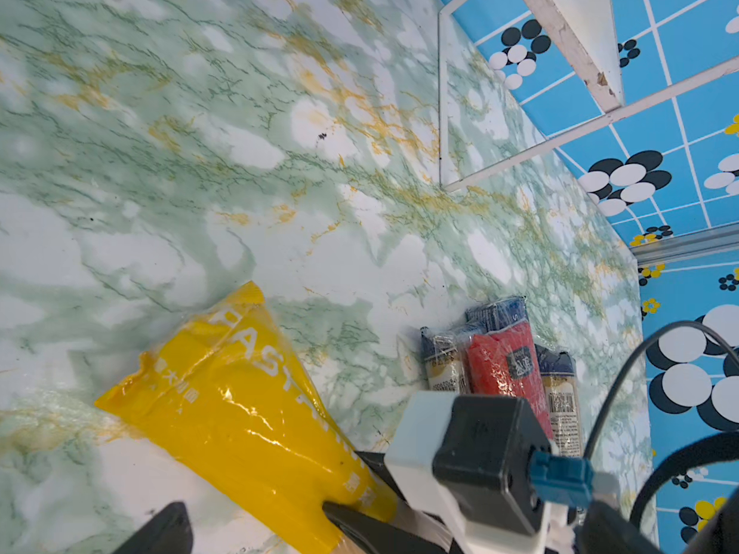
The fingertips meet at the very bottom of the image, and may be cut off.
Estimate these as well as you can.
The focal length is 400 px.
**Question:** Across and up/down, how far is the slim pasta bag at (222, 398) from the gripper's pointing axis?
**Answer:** left: 0.074 meters, down: 0.037 meters

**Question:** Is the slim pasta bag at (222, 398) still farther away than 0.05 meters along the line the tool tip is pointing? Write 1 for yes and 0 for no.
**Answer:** 1

